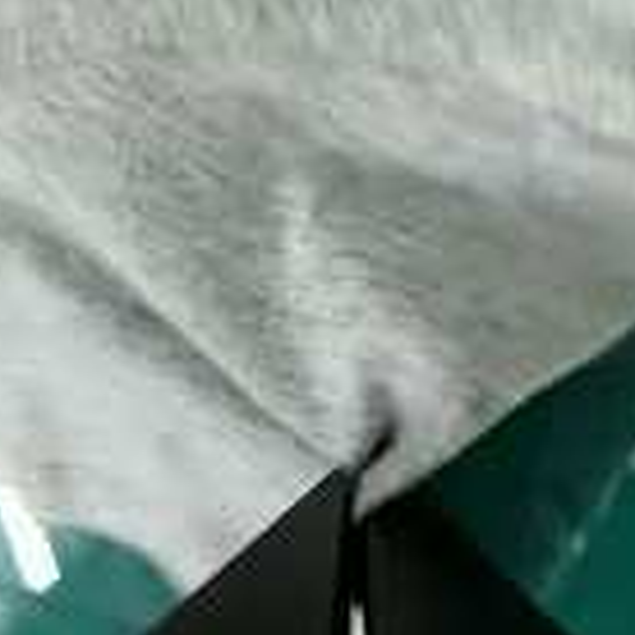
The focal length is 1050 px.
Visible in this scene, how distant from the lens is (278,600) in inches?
4.64

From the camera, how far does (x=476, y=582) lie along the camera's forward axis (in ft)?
0.41

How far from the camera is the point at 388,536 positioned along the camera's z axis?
5.54 inches

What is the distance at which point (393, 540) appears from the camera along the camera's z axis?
0.456 feet
